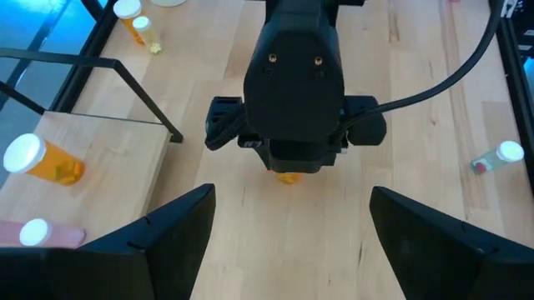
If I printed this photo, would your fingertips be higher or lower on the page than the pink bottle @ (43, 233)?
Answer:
The fingertips are higher in the photo.
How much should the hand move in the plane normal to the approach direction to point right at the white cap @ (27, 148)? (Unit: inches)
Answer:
The sideways and vertical offset from the gripper's axis to the white cap @ (27, 148) is 11.0 in to the left and 1.6 in down.
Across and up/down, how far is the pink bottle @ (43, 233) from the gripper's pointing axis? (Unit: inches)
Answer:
You'd move 9.3 in to the left and 4.4 in down.
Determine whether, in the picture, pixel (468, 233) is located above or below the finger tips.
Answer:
In the picture, pixel (468, 233) is below the finger tips.
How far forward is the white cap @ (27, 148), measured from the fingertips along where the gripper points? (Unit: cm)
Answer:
Approximately 18.2 cm.
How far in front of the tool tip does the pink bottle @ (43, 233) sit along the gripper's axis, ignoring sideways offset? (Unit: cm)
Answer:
About 12.7 cm.
